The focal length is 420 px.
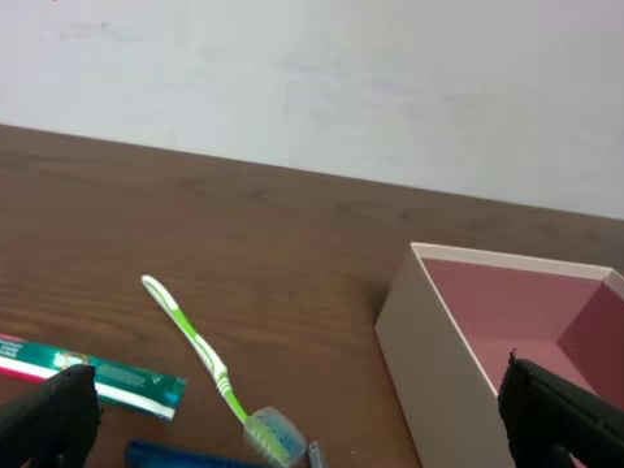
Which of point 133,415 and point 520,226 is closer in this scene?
point 133,415

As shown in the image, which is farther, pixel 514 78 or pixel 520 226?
pixel 520 226

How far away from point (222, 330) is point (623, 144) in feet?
2.29

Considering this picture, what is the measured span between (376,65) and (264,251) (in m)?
0.30

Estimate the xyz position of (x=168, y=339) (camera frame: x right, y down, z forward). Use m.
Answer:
(-0.106, 0.078, 0.307)

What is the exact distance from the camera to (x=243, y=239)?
1.439ft

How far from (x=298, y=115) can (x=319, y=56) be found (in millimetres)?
80

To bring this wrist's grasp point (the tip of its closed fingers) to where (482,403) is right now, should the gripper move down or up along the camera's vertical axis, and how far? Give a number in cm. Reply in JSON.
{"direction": "down", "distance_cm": 5.3}

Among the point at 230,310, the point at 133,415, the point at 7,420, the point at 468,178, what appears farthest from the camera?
the point at 468,178

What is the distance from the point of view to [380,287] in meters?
0.43

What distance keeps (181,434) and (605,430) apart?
0.24 m

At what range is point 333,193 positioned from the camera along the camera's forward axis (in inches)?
23.01

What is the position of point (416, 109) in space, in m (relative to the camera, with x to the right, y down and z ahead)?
(0.147, -0.175, 0.603)

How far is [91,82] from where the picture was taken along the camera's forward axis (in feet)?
1.71

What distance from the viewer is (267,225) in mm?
474

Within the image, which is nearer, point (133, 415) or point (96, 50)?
point (133, 415)

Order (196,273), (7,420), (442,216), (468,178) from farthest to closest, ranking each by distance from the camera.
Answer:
1. (468,178)
2. (442,216)
3. (196,273)
4. (7,420)

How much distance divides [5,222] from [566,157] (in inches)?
29.82

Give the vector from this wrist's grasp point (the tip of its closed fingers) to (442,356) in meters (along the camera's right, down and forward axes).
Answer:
(0.085, 0.041, 0.167)

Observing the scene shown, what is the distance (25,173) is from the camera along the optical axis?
1.464ft

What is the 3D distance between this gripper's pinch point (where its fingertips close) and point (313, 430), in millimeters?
202

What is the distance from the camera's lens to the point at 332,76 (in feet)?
1.84

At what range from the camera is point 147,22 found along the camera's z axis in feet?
1.62

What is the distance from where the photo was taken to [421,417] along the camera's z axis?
278 millimetres

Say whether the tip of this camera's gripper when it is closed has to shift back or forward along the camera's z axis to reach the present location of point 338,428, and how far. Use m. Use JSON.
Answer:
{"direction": "forward", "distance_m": 0.186}

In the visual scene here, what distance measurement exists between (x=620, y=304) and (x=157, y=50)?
0.55 m

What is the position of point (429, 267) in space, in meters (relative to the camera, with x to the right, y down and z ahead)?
(0.092, 0.026, 0.336)
